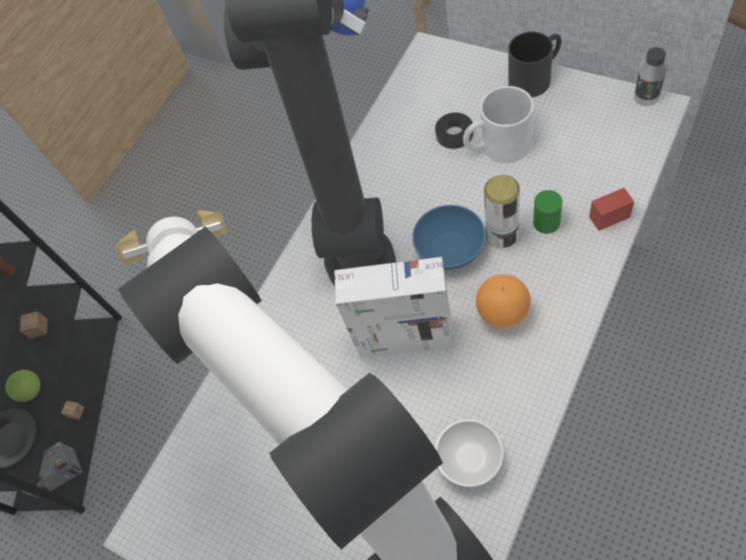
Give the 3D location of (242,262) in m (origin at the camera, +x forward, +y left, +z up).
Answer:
(2.177, 0.383, 0.050)

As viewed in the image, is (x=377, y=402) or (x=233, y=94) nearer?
(x=377, y=402)

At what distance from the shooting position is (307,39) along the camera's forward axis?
0.809m

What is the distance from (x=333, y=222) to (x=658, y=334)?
1.145 meters

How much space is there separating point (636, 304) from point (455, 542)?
1.266 metres

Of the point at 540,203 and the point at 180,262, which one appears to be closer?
the point at 180,262

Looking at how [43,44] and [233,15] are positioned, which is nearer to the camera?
[233,15]

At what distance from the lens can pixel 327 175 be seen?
97.8 centimetres

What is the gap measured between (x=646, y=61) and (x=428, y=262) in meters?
0.554

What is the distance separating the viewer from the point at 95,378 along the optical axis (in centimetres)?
206.0

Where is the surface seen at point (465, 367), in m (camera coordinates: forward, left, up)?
(1.113, -0.139, -0.132)

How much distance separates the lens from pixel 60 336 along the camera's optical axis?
1890 millimetres

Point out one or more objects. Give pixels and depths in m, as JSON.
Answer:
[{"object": "mug", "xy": [505, 113], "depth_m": 1.290}, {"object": "bottle", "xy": [650, 77], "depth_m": 1.230}]

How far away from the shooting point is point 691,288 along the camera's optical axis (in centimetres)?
191.6

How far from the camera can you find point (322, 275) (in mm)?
1230

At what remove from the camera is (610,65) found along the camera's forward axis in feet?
4.942

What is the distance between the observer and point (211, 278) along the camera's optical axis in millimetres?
767

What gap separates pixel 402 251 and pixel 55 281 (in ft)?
4.741
